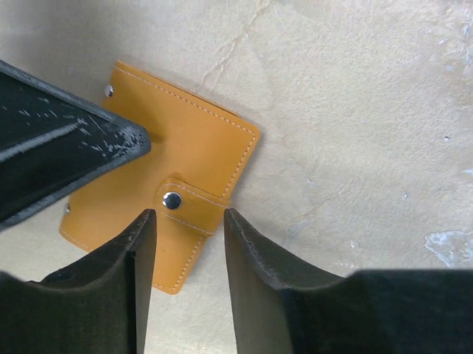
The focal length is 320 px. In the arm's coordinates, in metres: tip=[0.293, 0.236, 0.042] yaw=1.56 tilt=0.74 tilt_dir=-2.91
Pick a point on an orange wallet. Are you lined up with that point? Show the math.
Orange wallet: at (179, 181)
Going straight down, the gripper lands at: (198, 203)
Offset right in the picture ≈ -0.010 m
Offset up in the picture ≈ 0.012 m
Picture right, in the arm's axes = (cos(yaw), sin(yaw)) = (cos(1.56), sin(1.56)) = (0.011, 1.000)
Picture up, in the arm's axes = (-sin(yaw), cos(yaw)) = (-1.000, 0.011)
Move = offset right × picture right + offset up × picture up = -0.010 × (0.011, 1.000) + 0.012 × (-1.000, 0.011) = (-0.012, -0.010) m
Goal = tip + move = (0.293, 0.236) + (-0.012, -0.010) = (0.281, 0.226) m
Length of the move = √((-0.012)² + (-0.010)²) = 0.016 m
Lined up (within 0.02 m)? 0.016 < 0.02, so yes
